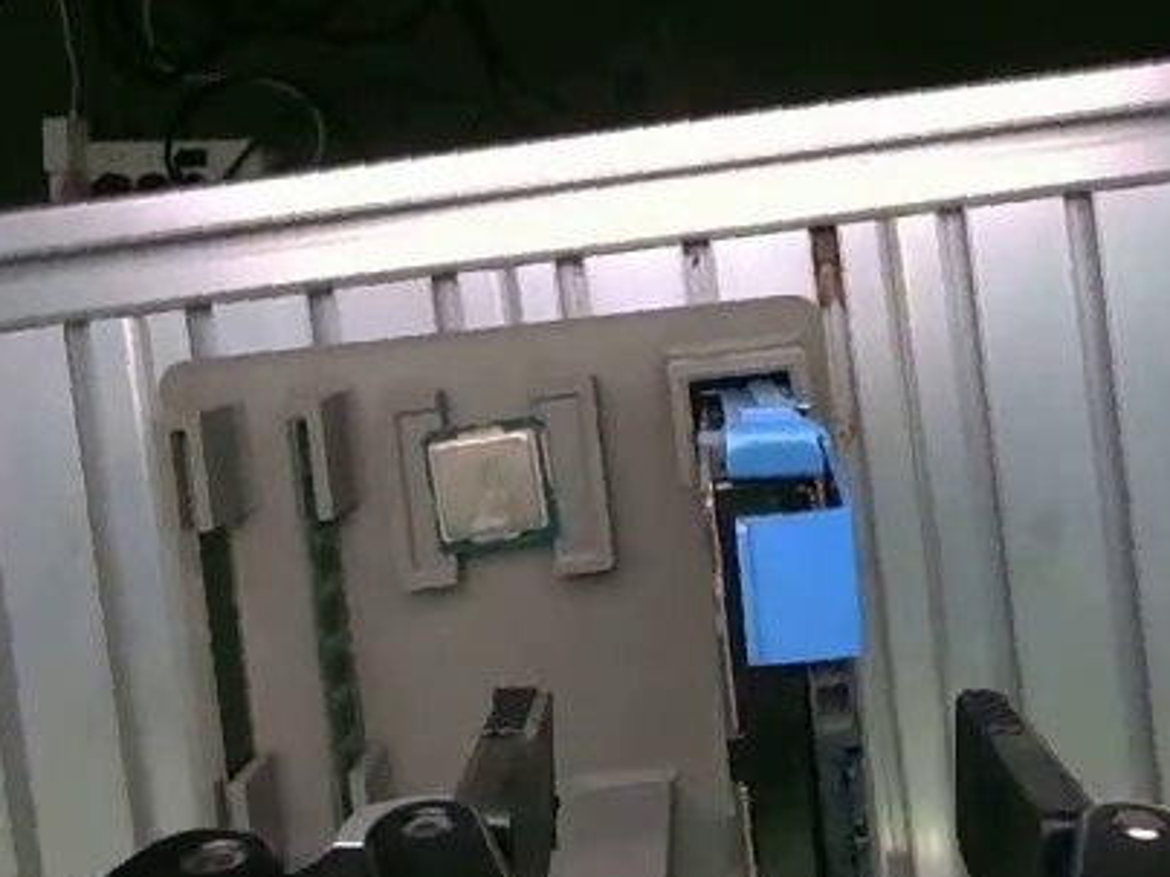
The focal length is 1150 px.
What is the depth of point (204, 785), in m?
0.345
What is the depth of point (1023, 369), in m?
0.355
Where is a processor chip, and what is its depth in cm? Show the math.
Location: (493, 490)
Endpoints: (483, 428), (499, 546)
Apparent size = sqrt((499 - 483)^2 + (546 - 428)^2) = 119 px
Actual size: about 3.5 cm
Depth = focal length * actual size / apparent size = 1150 * 3.5 / 119 = 33.8 cm
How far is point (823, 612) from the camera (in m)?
0.198
